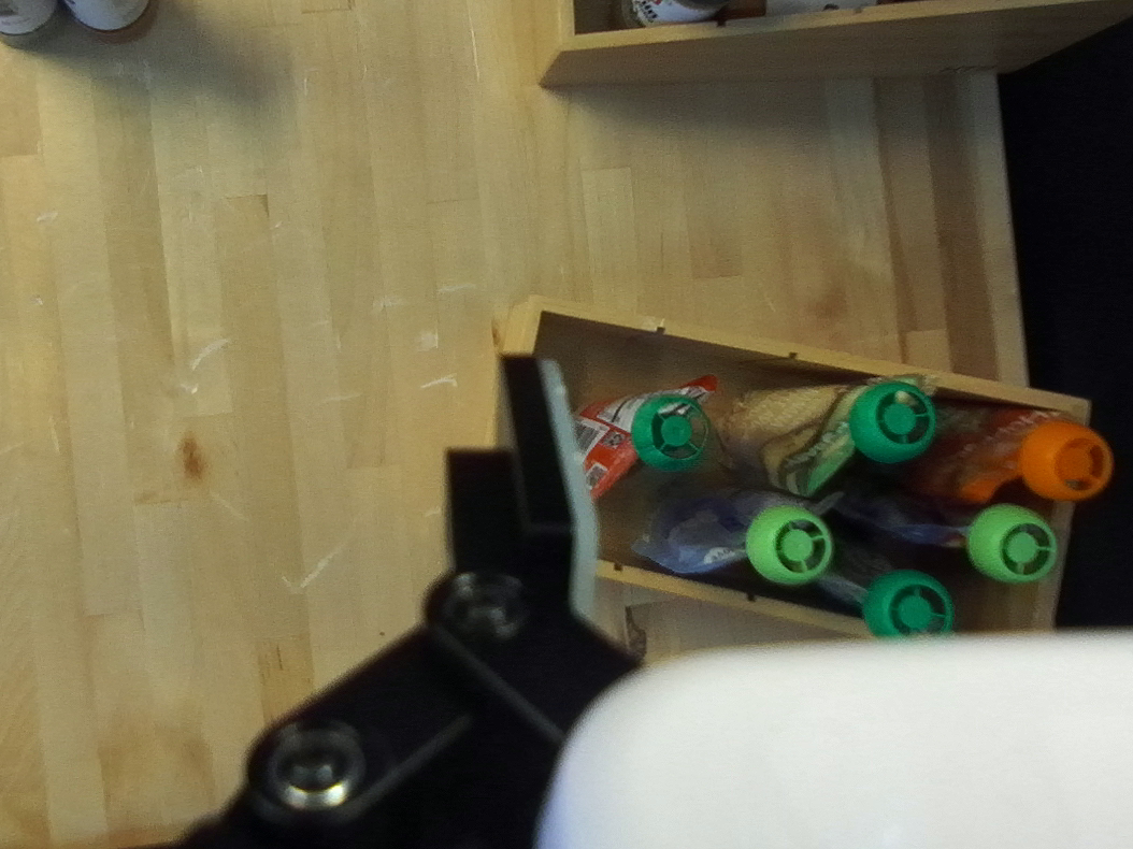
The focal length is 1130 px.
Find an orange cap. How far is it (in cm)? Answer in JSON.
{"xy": [1065, 456], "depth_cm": 45.0}
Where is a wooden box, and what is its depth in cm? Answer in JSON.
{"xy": [936, 37], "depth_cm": 55.6}
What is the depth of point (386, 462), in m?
0.60
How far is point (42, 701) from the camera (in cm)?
58.1
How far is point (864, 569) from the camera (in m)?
0.58
